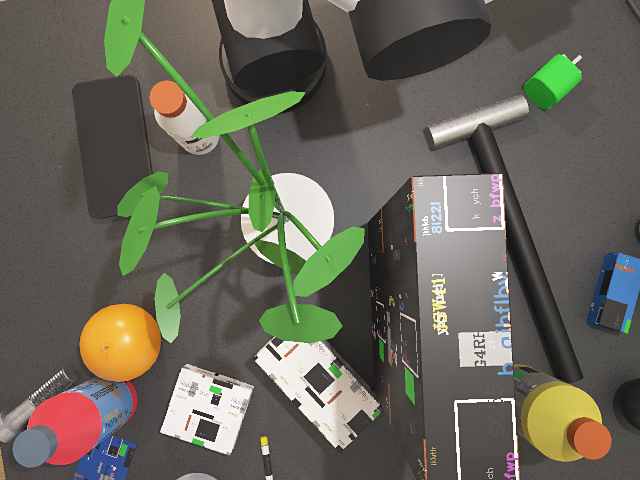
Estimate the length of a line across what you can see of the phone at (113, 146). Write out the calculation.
Physical size ~ 7.6 cm
Opposite edges: (80, 151), (147, 141)
Size in the image = sqrt((147 - 80)**2 + (151 - 141)**2) = 68 px
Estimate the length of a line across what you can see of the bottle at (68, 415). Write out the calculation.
Physical size ~ 5.7 cm
Opposite edges: (54, 396), (92, 447)
Size in the image = sqrt((92 - 54)**2 + (447 - 396)**2) = 64 px
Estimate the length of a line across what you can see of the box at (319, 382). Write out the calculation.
Physical size ~ 6.4 cm
Opposite edges: (296, 404), (344, 360)
Size in the image = sqrt((344 - 296)**2 + (404 - 360)**2) = 65 px
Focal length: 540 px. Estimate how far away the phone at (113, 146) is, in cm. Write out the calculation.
Distance = focal length * physical size / size in the image = 540 * 7.6 / 68 = 60.4 cm
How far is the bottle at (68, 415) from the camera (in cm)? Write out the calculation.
Distance = focal length * physical size / size in the image = 540 * 5.7 / 64 = 48.1 cm
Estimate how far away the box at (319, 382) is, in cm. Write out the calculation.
Distance = focal length * physical size / size in the image = 540 * 6.4 / 65 = 53.2 cm
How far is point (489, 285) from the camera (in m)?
0.314
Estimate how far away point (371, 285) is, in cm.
59.0
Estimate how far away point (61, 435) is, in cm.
45.5
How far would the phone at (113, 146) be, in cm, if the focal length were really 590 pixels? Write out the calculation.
Distance = focal length * physical size / size in the image = 590 * 7.6 / 68 = 65.9 cm
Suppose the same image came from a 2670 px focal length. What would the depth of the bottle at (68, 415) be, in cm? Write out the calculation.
Distance = focal length * physical size / size in the image = 2670 * 5.7 / 64 = 237.8 cm
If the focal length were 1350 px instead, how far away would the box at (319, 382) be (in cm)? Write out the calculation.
Distance = focal length * physical size / size in the image = 1350 * 6.4 / 65 = 132.9 cm
